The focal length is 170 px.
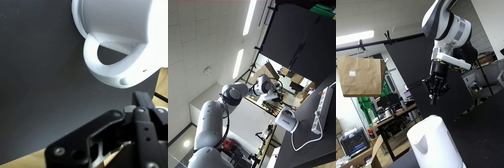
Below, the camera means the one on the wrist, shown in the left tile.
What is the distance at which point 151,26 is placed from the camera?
0.174m

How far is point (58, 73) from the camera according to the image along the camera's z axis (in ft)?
1.131

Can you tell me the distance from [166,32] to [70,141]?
16.5 centimetres

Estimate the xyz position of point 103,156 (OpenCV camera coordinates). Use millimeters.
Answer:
(13, 47, 110)

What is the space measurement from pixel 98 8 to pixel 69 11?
0.084 meters

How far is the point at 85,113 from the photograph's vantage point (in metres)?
0.423

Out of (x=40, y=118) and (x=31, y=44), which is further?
(x=40, y=118)

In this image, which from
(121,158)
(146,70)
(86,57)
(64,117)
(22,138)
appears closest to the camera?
(121,158)

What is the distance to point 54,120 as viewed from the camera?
38.6 cm

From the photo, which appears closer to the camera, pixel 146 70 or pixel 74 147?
pixel 74 147

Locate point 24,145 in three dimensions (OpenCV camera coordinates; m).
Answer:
(-0.120, 0.125, 0.372)

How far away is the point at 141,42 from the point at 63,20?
166mm

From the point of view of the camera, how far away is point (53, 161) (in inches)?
3.22

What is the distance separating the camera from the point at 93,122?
111mm

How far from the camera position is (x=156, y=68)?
20.4cm

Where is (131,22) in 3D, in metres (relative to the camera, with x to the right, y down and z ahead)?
(0.054, -0.071, 0.194)

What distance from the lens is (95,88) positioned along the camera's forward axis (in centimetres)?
40.8

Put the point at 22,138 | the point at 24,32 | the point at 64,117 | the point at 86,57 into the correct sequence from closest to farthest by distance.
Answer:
1. the point at 86,57
2. the point at 24,32
3. the point at 22,138
4. the point at 64,117

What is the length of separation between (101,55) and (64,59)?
0.086 metres

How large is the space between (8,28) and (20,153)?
24.7 cm

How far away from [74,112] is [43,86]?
10.4 cm

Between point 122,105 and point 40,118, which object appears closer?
point 40,118

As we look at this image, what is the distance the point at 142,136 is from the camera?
87 millimetres
